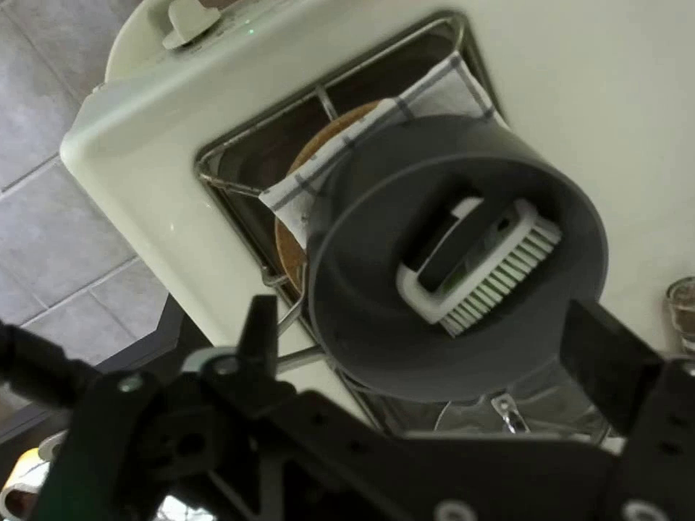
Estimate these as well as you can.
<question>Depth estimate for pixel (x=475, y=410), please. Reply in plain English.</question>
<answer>Roughly 53.6 centimetres from the viewpoint.</answer>
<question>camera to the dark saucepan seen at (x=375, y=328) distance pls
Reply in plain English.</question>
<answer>It's 37.7 centimetres away.</answer>
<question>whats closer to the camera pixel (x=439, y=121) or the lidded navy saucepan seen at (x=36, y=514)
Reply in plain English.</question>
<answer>This image doesn't seem to have a lidded navy saucepan in it.</answer>
